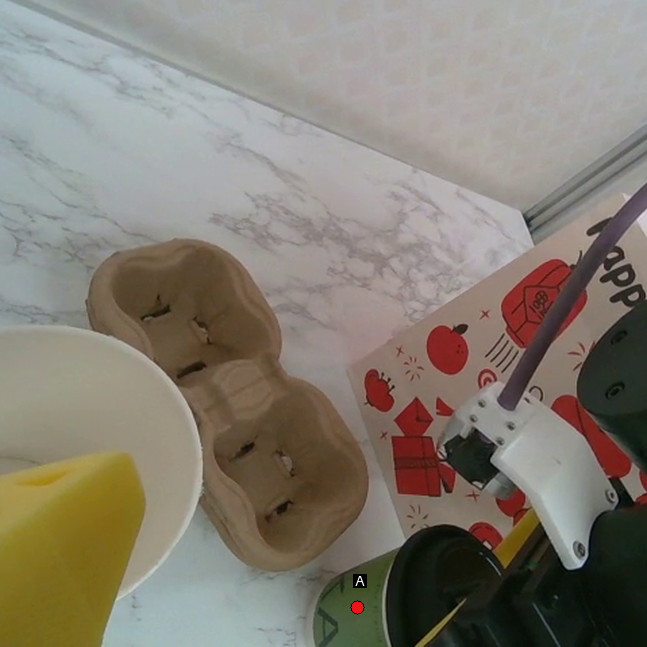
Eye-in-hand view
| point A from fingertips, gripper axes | Left by 28 mm, down by 213 mm, forward by 109 mm. |
